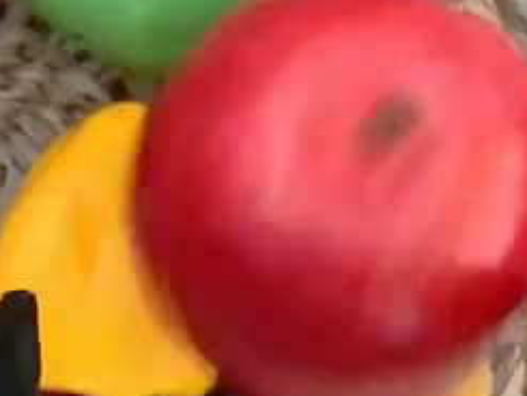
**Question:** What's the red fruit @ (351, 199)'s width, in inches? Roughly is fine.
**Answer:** 3

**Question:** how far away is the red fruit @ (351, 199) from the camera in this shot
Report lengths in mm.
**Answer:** 125

